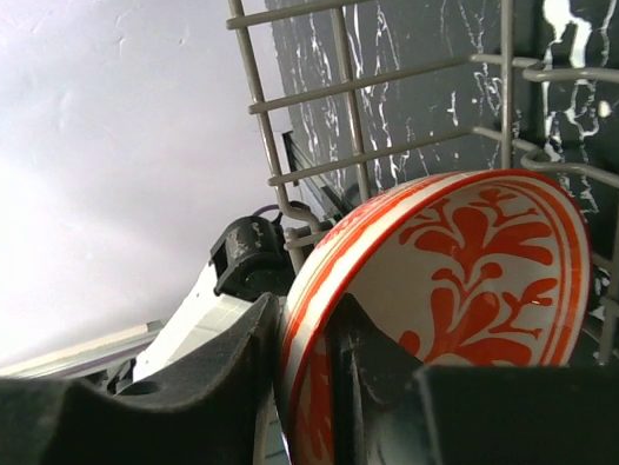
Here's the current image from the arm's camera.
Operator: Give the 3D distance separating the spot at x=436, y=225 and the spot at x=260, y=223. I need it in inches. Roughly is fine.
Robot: 14 inches
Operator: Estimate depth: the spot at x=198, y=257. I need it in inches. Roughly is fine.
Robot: 33 inches
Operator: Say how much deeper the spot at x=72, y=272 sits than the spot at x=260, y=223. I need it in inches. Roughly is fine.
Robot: 12 inches
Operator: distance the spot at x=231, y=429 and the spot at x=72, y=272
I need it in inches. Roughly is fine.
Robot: 32 inches
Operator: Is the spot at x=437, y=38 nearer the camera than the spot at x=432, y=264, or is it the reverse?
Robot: the spot at x=432, y=264
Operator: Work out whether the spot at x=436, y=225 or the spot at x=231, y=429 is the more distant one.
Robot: the spot at x=436, y=225
